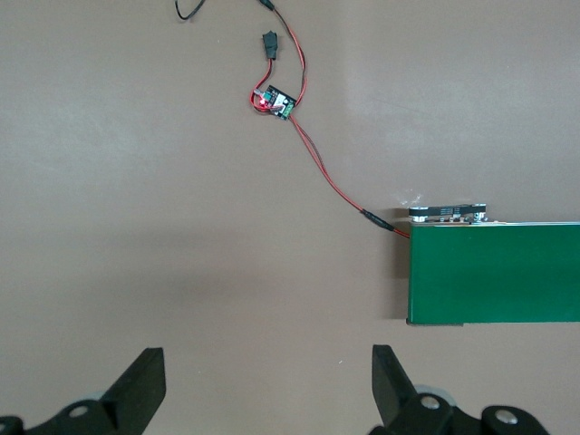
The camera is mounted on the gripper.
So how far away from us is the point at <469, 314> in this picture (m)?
0.515 meters
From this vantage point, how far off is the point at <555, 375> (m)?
0.601 meters
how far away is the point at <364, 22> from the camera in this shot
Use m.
0.529 meters
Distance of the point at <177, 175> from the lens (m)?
0.572 meters
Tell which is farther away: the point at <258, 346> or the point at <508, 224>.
the point at <258, 346>
